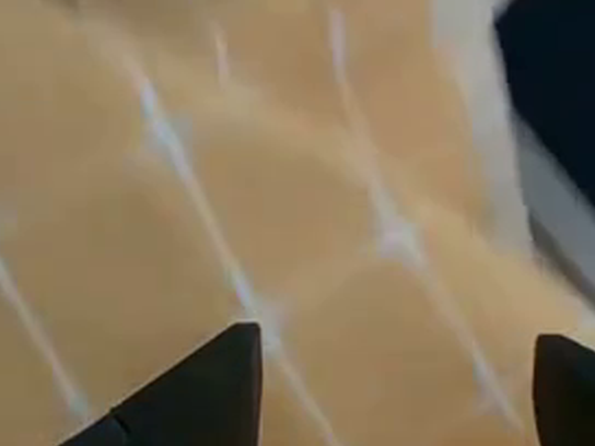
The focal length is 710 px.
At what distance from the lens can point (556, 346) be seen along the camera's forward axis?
98 millimetres

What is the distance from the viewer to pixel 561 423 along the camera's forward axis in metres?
0.092

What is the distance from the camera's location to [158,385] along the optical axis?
82mm

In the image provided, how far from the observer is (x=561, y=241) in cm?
24.1

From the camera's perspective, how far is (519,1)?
216 millimetres

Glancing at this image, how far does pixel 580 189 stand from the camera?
22.7cm
